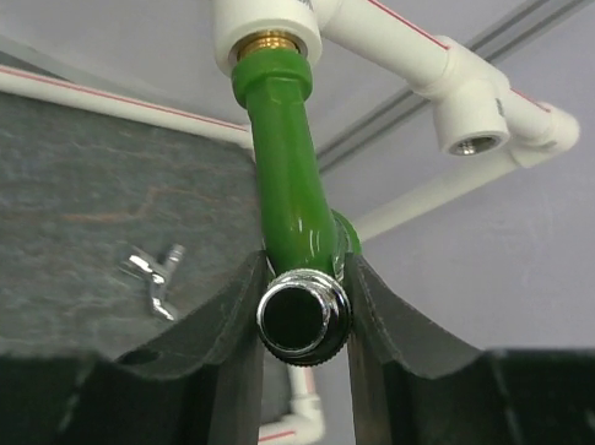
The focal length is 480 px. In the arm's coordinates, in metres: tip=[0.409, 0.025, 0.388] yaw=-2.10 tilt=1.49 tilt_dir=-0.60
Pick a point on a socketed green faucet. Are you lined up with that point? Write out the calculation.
Socketed green faucet: pixel (287, 166)
Spot straight below the gripper: (306, 264)
Offset right in the image ≈ -0.016 m
Offset up in the image ≈ 0.024 m
Image right, in the arm's axes = (cos(yaw), sin(yaw)) = (cos(-2.10), sin(-2.10)) = (-0.505, -0.863)
Image up, in the arm's axes = (-sin(yaw), cos(yaw)) = (0.863, -0.505)
Move = offset right · image right + offset up · image up = -0.016 · (-0.505, -0.863) + 0.024 · (0.863, -0.505) = (0.029, 0.002) m
New position = tip + move = (0.409, 0.025) + (0.029, 0.002) = (0.438, 0.027) m
Distance to move = √(0.029² + 0.002²) = 0.029 m
Lined up (within 0.02 m)? 0.029 ≥ 0.02, so no
